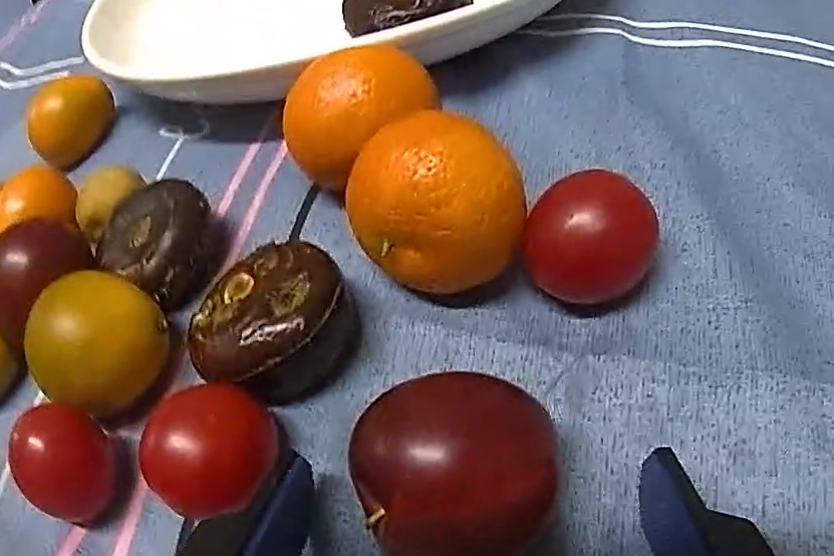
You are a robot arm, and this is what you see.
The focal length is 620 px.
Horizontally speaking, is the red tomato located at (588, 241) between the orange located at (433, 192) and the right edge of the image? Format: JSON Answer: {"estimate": "yes"}
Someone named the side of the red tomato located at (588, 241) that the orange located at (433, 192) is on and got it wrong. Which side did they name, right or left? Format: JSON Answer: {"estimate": "right"}
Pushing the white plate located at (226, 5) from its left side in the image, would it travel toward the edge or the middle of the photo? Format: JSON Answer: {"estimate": "the middle"}
